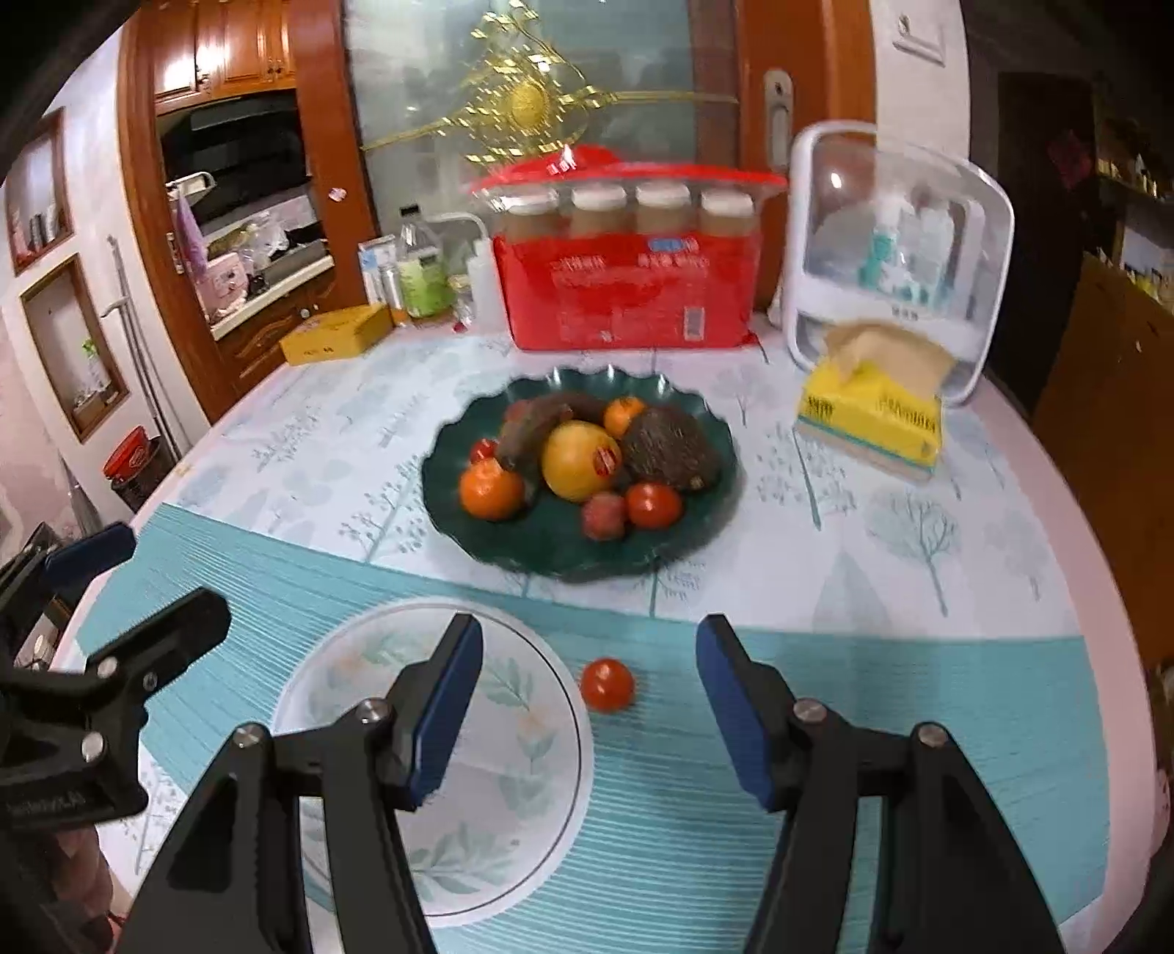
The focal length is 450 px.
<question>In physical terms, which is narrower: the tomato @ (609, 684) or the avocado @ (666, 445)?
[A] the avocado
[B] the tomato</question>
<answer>B</answer>
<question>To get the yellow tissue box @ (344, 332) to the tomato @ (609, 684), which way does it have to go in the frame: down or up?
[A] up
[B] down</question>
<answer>B</answer>
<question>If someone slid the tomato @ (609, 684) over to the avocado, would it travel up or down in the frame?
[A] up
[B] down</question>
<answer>A</answer>
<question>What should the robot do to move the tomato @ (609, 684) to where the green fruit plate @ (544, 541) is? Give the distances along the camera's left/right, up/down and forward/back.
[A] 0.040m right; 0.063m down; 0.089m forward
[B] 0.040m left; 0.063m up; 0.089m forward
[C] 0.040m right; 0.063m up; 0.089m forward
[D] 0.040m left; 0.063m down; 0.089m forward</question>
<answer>B</answer>
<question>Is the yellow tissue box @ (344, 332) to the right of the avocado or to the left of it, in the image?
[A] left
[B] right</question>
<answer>A</answer>
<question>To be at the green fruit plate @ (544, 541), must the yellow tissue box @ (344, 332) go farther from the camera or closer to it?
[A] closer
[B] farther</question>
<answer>A</answer>
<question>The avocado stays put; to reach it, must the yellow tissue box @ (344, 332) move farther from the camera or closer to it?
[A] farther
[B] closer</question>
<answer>B</answer>
